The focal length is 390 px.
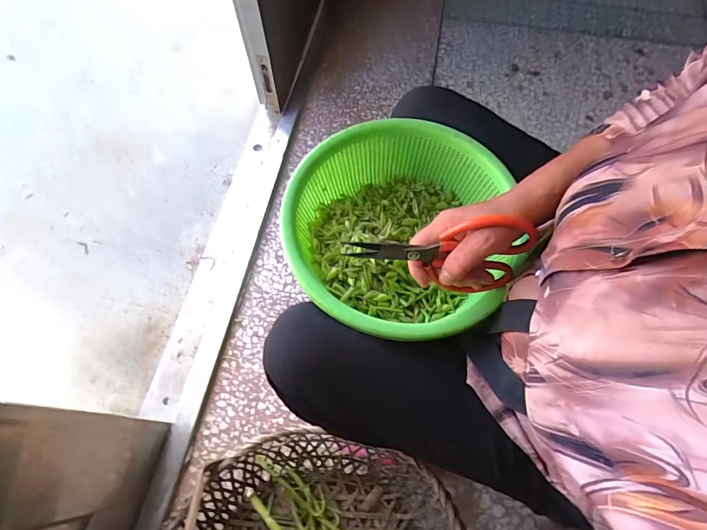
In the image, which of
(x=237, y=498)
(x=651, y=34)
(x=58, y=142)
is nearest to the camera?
(x=237, y=498)

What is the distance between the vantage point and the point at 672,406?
0.196 metres

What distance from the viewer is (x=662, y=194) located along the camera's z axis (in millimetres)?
241

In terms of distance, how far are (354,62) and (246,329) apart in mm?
841

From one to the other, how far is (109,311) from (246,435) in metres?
0.424

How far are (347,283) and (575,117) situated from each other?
1.012 m

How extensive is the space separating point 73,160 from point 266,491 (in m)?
0.960

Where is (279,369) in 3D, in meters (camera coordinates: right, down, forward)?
(-0.079, 0.110, 0.416)

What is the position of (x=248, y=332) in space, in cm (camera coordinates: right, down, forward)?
(-22.4, 14.4, 84.3)

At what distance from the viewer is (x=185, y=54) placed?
4.242ft

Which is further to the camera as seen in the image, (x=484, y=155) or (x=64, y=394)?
(x=64, y=394)

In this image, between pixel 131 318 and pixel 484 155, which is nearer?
pixel 484 155

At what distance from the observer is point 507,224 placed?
1.146 ft

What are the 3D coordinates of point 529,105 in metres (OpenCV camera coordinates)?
(0.508, -0.459, 1.136)

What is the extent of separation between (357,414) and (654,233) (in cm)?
30.6

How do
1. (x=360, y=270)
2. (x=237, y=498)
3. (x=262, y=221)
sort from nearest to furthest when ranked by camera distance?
(x=360, y=270)
(x=237, y=498)
(x=262, y=221)

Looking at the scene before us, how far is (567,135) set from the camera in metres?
1.094

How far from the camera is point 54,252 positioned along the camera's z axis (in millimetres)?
943

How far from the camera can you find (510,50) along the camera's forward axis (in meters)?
1.264

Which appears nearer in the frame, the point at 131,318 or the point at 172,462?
the point at 172,462

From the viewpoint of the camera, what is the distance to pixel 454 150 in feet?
1.687

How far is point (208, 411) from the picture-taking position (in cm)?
78.0

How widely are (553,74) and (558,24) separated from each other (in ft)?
1.025
